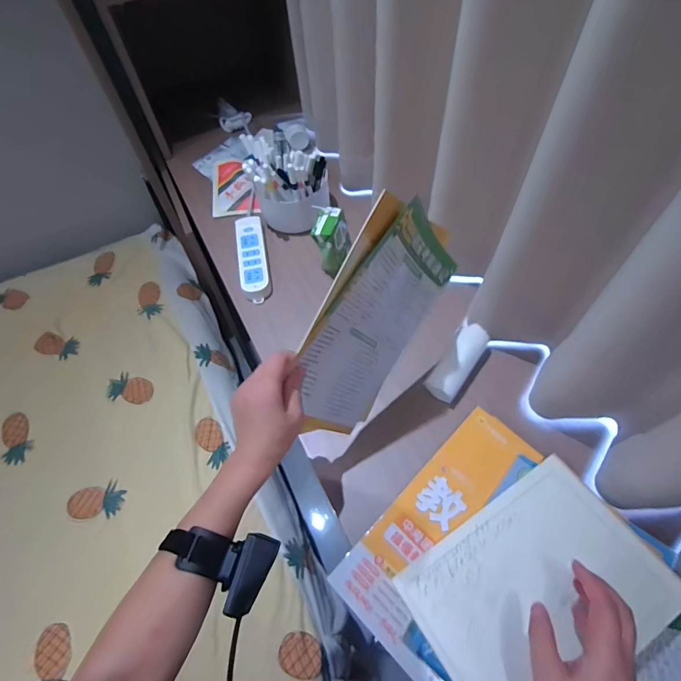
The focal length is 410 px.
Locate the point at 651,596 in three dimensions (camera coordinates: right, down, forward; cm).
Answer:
(31.5, 25.9, 42.0)

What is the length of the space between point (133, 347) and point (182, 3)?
0.949 metres

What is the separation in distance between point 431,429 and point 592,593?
0.276 m

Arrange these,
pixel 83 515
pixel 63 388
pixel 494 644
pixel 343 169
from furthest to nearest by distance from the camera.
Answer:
pixel 63 388
pixel 83 515
pixel 343 169
pixel 494 644

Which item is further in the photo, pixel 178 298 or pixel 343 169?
pixel 178 298

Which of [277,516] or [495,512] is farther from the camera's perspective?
[277,516]

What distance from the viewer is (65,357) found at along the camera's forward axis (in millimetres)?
1172

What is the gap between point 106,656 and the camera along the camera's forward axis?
12.75 inches

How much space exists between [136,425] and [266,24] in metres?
1.270

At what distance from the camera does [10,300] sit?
4.157 feet

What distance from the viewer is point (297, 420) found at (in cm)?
43.4

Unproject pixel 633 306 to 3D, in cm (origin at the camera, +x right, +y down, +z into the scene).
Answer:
(31.2, -3.6, 44.0)

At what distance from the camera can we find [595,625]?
13.16 inches

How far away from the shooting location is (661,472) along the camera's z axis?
470 millimetres

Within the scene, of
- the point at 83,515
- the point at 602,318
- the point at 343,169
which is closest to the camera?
the point at 602,318

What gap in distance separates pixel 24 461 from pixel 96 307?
45.9 centimetres

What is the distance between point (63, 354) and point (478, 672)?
1228 millimetres

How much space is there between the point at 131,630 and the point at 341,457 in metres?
0.322

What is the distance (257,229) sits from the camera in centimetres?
82.5

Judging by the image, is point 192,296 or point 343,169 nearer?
point 343,169

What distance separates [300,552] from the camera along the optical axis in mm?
923

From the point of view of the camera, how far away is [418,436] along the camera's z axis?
600mm

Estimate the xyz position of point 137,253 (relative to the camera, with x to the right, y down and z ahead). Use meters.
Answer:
(-0.654, -0.279, 1.334)
